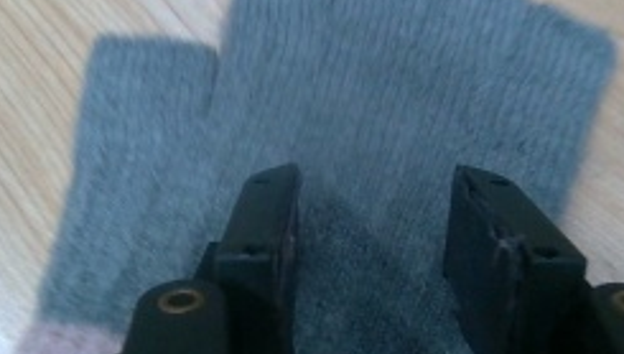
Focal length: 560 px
Q: What distance is the spot at x=584, y=87 from the camera at? No need to be exact. Say it as you would aloud.
A: thirteen centimetres
Q: Give me the direct distance from the spot at x=225, y=36 to the grey glove at x=418, y=47. No need to be exact. Say it as you would aloud.
A: five centimetres
Q: So is the spot at x=248, y=182 further from the camera than 6.6 centimetres, would you say? Return a boolean.
A: true
Q: Quick one: depth of the grey glove at x=418, y=47? No need to be exact. Say it as you would aloud.
A: fourteen centimetres
Q: Ranking the spot at x=103, y=268 and the spot at x=510, y=29 by distance from the camera, which comes out farther?
A: the spot at x=510, y=29
Q: Estimate depth: the spot at x=21, y=115. No need to be exact. Say it as you would aloud.
A: thirteen centimetres
